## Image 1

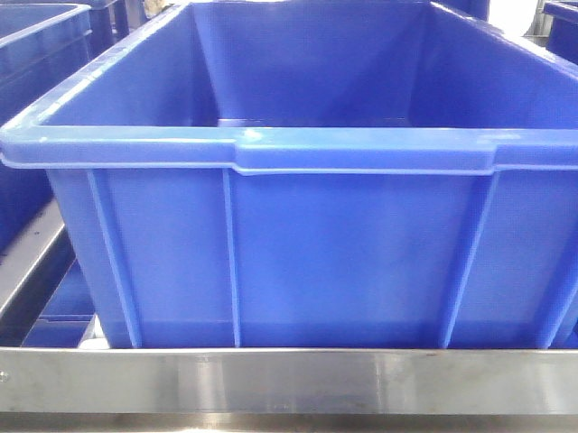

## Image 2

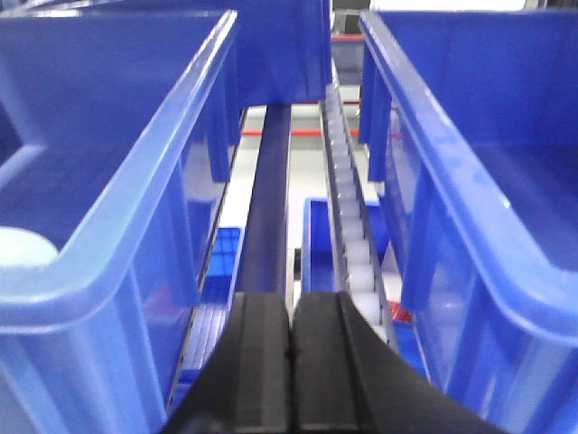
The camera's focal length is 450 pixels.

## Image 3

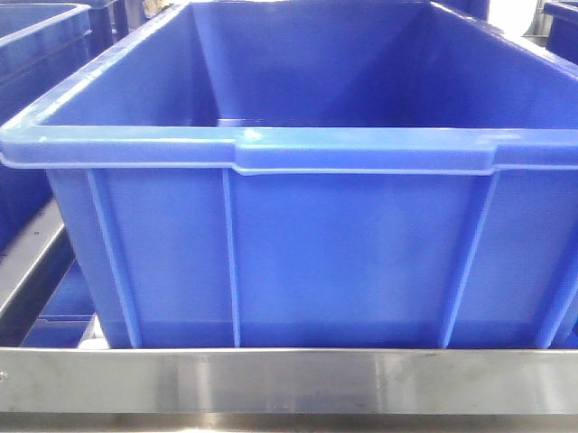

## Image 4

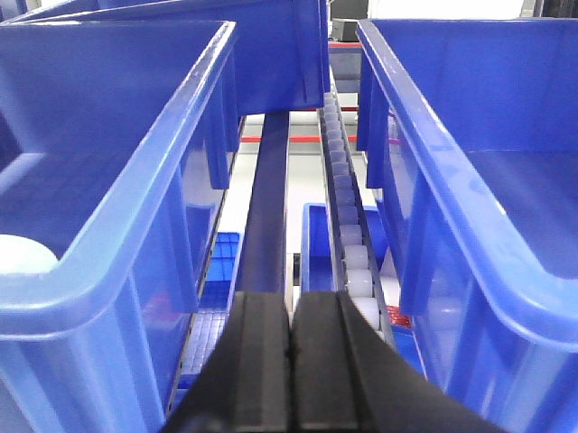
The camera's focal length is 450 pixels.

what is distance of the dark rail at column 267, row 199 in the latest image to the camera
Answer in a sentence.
The camera sees the dark rail at column 267, row 199 in the latest image at a depth of 487 millimeters.

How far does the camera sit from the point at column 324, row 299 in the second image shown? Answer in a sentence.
From the look of it, the point at column 324, row 299 in the second image shown is 107 millimeters from the camera.

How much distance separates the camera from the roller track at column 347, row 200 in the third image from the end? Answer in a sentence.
The roller track at column 347, row 200 in the third image from the end sits 522 millimeters from the camera.

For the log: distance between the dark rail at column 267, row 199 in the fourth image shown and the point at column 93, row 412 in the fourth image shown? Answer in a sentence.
The distance from the dark rail at column 267, row 199 in the fourth image shown to the point at column 93, row 412 in the fourth image shown is 317 millimeters.

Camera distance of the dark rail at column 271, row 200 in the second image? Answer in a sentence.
The distance from the camera to the dark rail at column 271, row 200 in the second image comes out to 475 millimeters.

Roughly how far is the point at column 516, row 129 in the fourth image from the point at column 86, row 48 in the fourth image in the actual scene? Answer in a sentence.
The point at column 86, row 48 in the fourth image lies at a distance from the point at column 516, row 129 in the fourth image of about 554 millimeters.

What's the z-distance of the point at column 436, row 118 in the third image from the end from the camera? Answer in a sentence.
The point at column 436, row 118 in the third image from the end appears at a camera distance of 268 millimeters.

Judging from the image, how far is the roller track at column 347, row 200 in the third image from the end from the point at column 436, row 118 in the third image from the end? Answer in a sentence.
The actual distance between the roller track at column 347, row 200 in the third image from the end and the point at column 436, row 118 in the third image from the end is close to 259 millimeters.

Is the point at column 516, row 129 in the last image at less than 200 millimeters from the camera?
No

